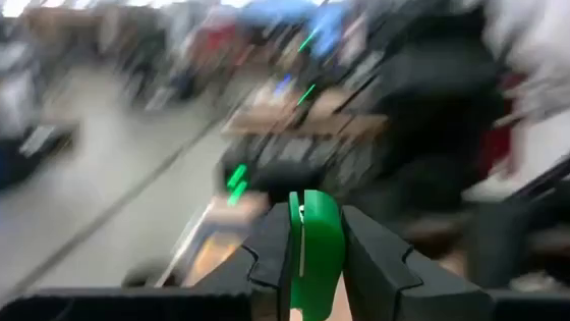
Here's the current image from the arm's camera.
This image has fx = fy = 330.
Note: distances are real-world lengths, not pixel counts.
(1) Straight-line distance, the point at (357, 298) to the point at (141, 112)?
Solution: Roughly 4.87 m in a straight line.
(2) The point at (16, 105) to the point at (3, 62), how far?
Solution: Close to 0.42 m.
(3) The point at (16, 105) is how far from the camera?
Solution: The depth is 3.33 m.
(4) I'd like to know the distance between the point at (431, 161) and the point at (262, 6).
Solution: Roughly 4.06 m in a straight line.
